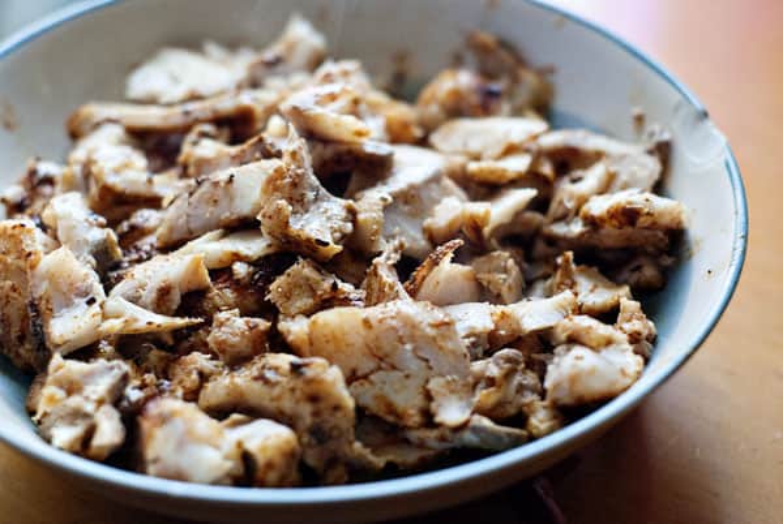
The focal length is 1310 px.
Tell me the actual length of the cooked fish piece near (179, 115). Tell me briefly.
The physical length of the cooked fish piece near (179, 115) comes to roughly 0.060 m.
